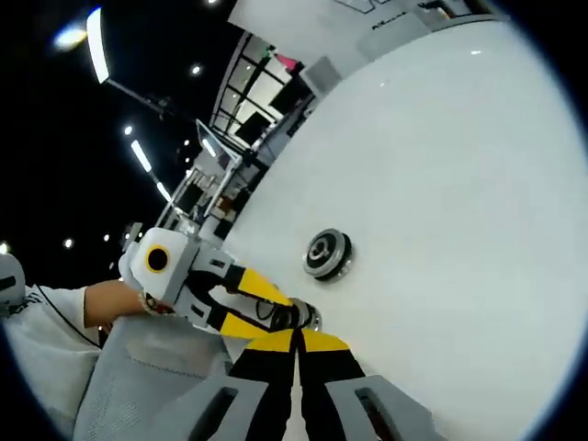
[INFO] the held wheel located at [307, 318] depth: 5.0in
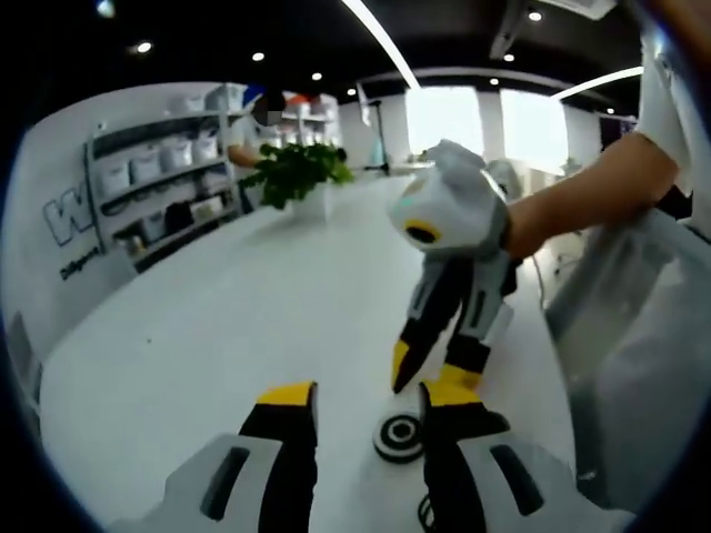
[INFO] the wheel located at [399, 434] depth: 5.5in
